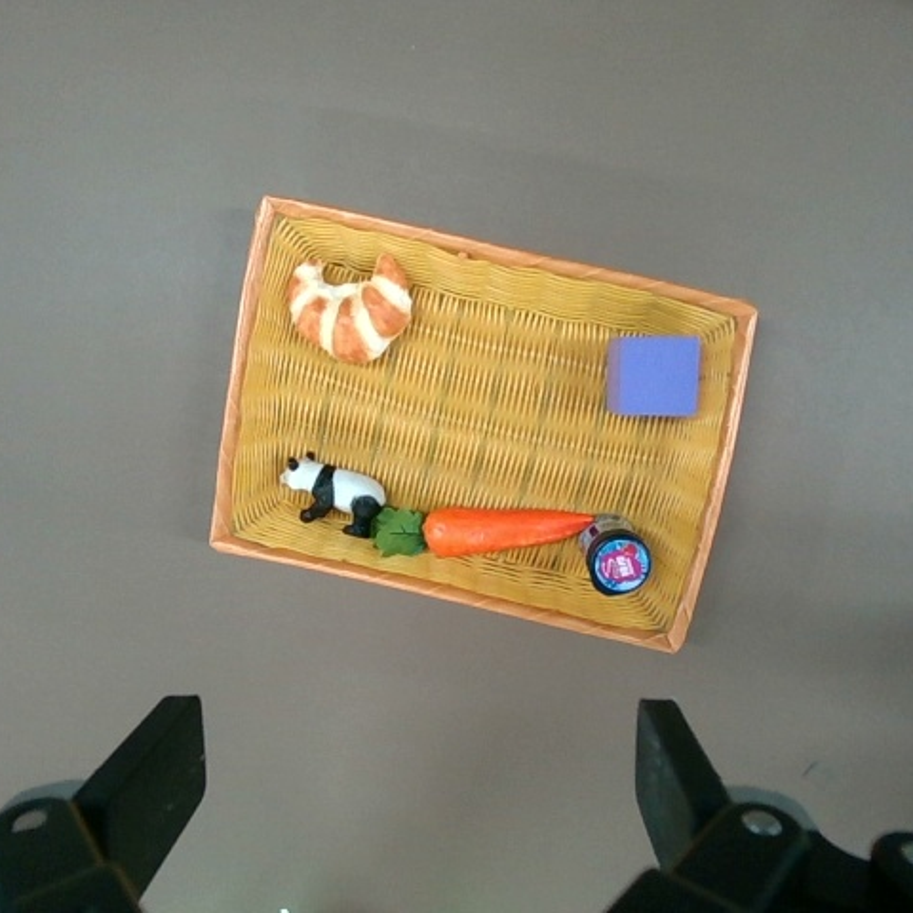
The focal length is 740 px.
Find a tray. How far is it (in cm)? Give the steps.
Position in the image: (480, 413)
Opposite edges: (232, 370), (726, 480)
Size in the image = √((726 − 232)² + (480 − 370)²) = 506 px
True size ≈ 40.2 cm
Distance from the camera = focal length × true size ÷ size in the image = 740 × 40.2 ÷ 506 = 58.8 cm
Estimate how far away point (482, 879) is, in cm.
69.3
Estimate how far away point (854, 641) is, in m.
0.658
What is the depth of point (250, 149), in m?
0.630
